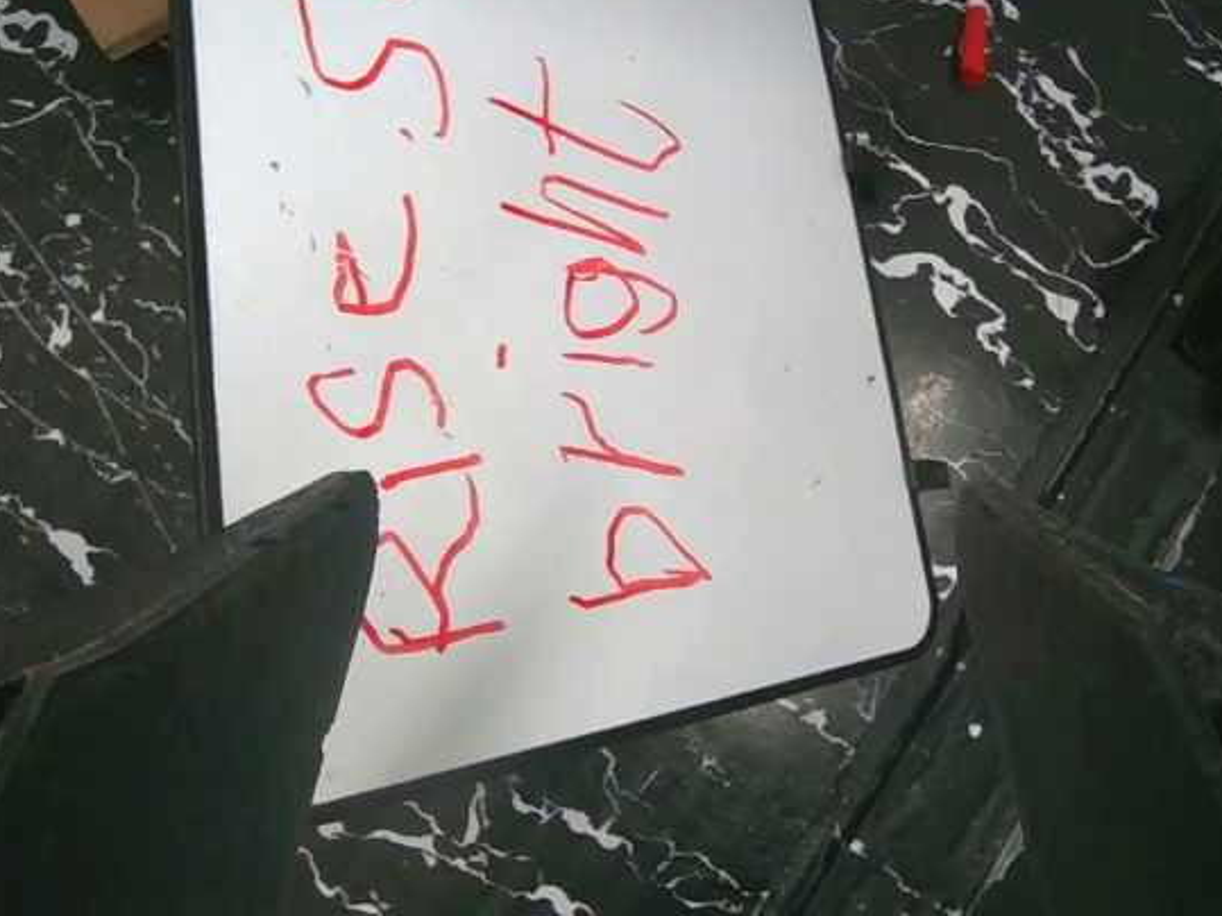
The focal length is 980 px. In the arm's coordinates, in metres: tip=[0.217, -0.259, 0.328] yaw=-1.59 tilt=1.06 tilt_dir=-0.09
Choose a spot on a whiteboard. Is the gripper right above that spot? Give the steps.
Whiteboard: pixel (529, 241)
Where the gripper would land: (599, 531)
Gap right in the image: about -0.027 m
Gap up in the image: about 0.103 m
Image right, in the arm's axes = (cos(yaw), sin(yaw)) = (cos(-1.59), sin(-1.59)) = (-0.019, -1.000)
Image up, in the arm's axes = (-sin(yaw), cos(yaw)) = (1.000, -0.019)
Move = gap right * image right + gap up * image up = -0.027 * (-0.019, -1.000) + 0.103 * (1.000, -0.019) = (0.104, 0.025) m
New position = tip + move = (0.217, -0.259) + (0.104, 0.025) = (0.321, -0.234) m
Length of the move = sqrt(0.104^2 + 0.025^2) = 0.107 m
Lined up (within 0.02 m)? 0.107 >= 0.02, so no
